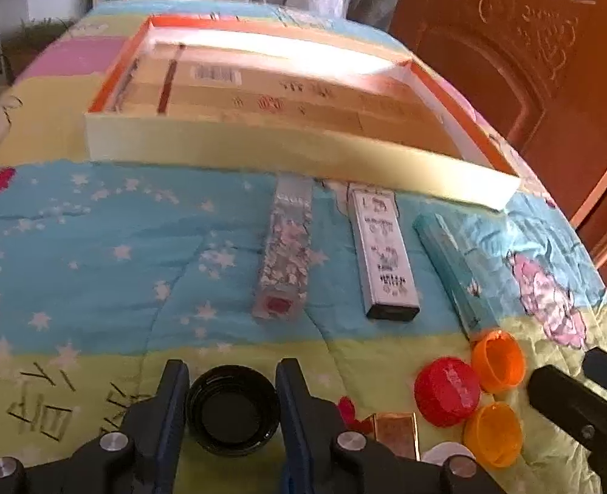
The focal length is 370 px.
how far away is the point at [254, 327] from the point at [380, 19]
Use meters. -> 1.690 m.
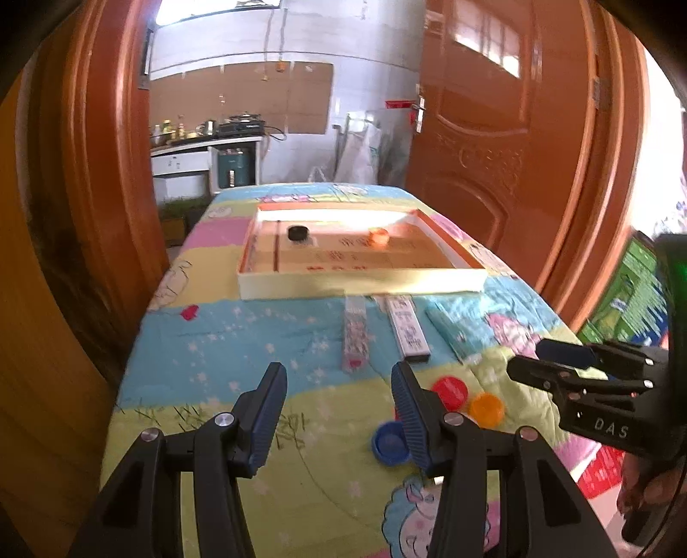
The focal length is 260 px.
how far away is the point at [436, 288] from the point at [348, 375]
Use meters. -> 0.163 m.
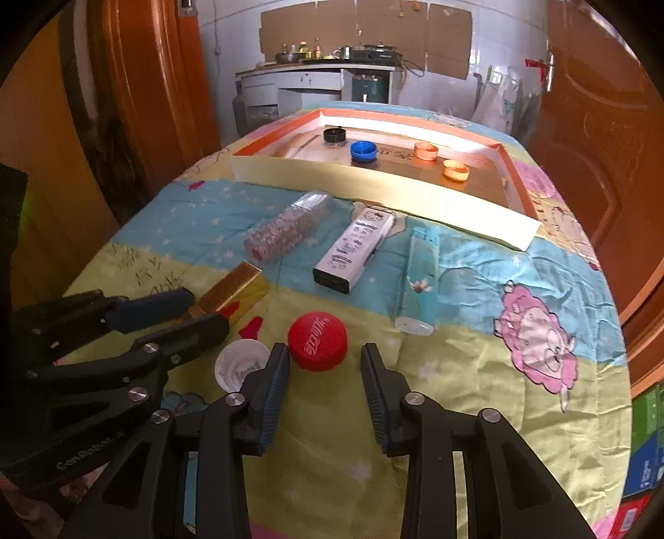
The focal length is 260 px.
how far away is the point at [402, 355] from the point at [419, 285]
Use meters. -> 0.041 m.
